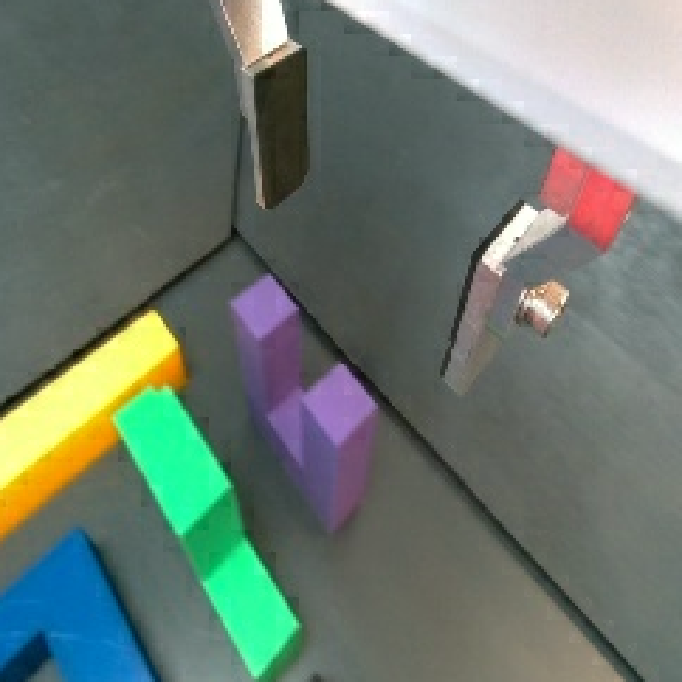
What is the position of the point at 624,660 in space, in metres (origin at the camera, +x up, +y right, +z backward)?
(-0.155, 0.183, -0.282)

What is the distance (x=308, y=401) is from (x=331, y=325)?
0.145 metres

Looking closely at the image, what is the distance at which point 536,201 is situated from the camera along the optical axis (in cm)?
30.8

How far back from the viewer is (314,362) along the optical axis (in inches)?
14.93

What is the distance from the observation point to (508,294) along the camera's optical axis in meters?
0.110

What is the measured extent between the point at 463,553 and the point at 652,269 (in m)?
0.185

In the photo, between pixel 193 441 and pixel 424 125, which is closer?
pixel 193 441

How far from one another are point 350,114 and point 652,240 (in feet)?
0.767

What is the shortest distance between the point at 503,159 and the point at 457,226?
4.6cm

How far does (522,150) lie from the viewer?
1.021 ft

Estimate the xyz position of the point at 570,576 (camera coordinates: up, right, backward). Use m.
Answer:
(-0.117, 0.152, -0.290)

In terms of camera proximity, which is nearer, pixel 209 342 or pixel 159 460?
pixel 159 460

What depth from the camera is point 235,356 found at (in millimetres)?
377

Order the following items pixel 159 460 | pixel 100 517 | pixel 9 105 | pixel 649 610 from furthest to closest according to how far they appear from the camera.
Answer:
pixel 9 105 > pixel 100 517 > pixel 649 610 > pixel 159 460

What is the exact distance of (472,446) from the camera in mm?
323

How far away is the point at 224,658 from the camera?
0.877ft

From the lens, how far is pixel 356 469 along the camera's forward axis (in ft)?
0.891

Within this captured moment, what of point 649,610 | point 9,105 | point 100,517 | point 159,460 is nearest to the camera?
point 159,460

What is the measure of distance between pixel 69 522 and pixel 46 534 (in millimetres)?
15

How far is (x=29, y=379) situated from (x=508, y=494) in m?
0.371

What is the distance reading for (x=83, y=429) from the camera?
0.986 feet

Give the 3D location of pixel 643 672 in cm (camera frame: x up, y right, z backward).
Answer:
(-15.3, 18.7, -26.9)
